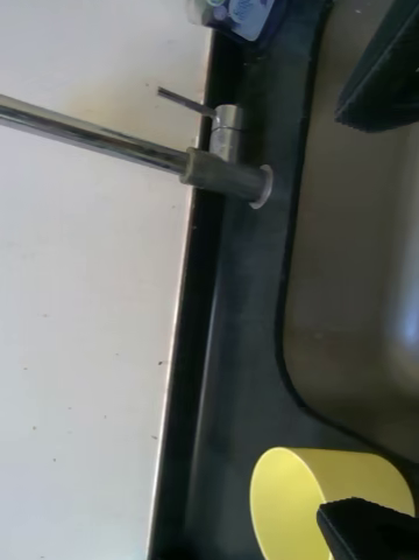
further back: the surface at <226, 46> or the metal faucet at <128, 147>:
The surface at <226, 46>.
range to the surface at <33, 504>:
46cm.
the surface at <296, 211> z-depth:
41cm.
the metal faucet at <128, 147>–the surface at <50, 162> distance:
14cm.
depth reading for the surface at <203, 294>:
54cm.
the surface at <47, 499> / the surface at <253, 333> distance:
34cm.
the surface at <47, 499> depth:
46cm.
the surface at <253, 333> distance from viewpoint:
44cm.
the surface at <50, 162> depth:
48cm.
